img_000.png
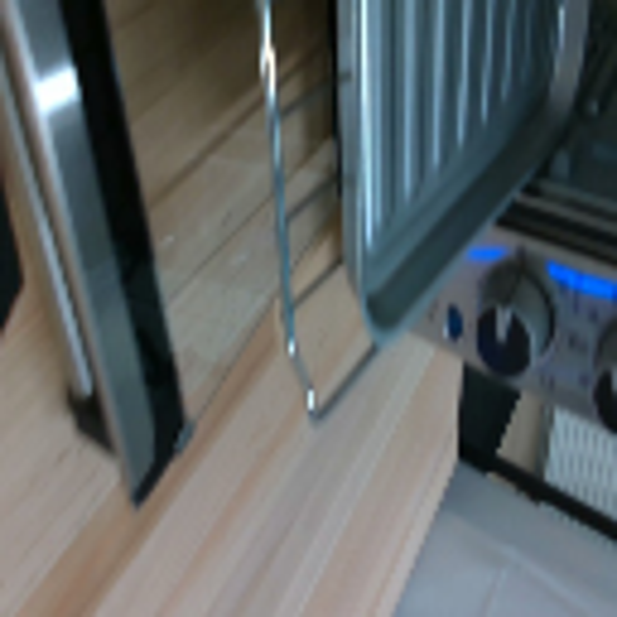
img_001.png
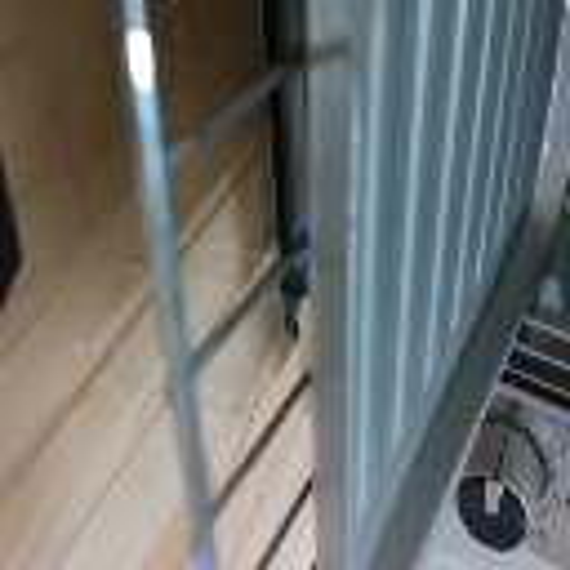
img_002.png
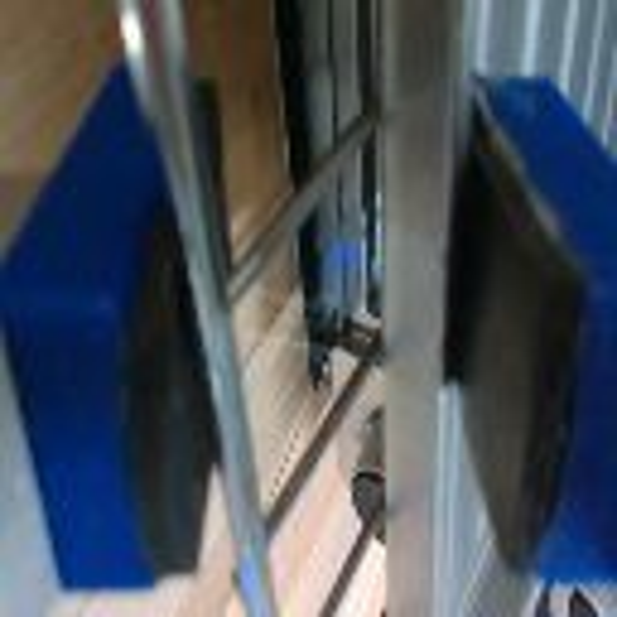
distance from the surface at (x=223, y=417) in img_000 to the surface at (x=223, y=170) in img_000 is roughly 3.9 inches
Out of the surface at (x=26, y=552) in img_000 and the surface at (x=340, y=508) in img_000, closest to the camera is the surface at (x=26, y=552) in img_000.
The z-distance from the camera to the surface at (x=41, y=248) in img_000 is 7.6 inches.
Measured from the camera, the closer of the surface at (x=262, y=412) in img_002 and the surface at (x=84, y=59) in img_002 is the surface at (x=84, y=59) in img_002.
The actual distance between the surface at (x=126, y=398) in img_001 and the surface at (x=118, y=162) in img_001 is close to 2.3 inches.
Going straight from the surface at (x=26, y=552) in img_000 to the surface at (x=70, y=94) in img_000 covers 5.3 inches.
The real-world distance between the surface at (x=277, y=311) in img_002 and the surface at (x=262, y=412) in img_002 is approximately 1.2 inches.
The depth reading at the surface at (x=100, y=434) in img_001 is 6.6 inches.
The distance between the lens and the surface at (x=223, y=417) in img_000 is 12.2 inches.
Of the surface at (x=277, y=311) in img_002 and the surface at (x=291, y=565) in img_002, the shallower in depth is the surface at (x=277, y=311) in img_002.
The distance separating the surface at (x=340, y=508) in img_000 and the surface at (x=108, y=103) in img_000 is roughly 13.4 inches.
